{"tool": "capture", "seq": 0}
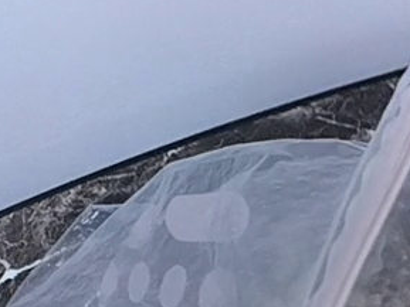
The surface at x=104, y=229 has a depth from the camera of 43 cm.
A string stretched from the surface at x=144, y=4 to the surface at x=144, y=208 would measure 19 cm.
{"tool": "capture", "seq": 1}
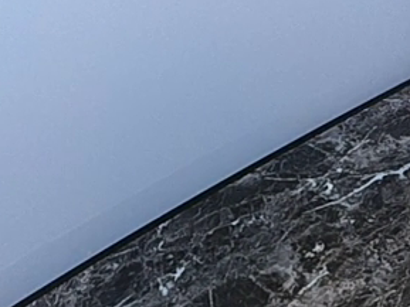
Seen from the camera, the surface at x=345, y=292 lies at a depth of 46 cm.
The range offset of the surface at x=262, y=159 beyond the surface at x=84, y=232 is 11 cm.
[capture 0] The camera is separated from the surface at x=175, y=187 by 45 cm.
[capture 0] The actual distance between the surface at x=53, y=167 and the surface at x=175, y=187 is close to 16 cm.
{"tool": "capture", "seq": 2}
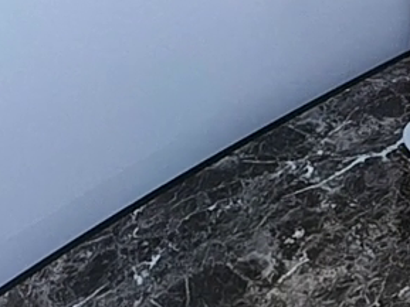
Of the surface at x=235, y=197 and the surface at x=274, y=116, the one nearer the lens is the surface at x=235, y=197.
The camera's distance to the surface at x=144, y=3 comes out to 53 cm.
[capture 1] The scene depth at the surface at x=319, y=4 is 66 cm.
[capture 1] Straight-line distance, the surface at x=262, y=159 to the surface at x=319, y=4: 24 cm.
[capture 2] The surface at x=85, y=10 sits 49 cm from the camera.
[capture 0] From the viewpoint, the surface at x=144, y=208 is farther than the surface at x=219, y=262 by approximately 6 cm.
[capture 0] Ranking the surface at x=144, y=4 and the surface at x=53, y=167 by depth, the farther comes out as the surface at x=53, y=167.
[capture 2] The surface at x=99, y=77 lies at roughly 53 cm from the camera.
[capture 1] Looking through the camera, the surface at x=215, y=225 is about 59 cm away.
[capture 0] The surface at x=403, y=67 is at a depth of 54 cm.
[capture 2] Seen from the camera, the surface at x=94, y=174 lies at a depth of 58 cm.
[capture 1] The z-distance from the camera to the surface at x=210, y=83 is 62 cm.
